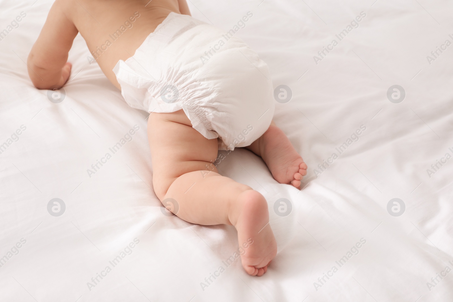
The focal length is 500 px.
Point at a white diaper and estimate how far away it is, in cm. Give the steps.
Position in the image: (200, 80)
Opposite edges: (136, 50), (272, 113)
Size in pixels = sqrt((272 - 136)^2 + (113 - 50)^2) = 150 px
Real size: about 20.0 cm
Depth = focal length * real size / size in pixels = 500 * 20.0 / 150 = 66.7 cm
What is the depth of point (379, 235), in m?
0.59
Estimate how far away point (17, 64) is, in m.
0.84
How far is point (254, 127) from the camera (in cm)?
67.5
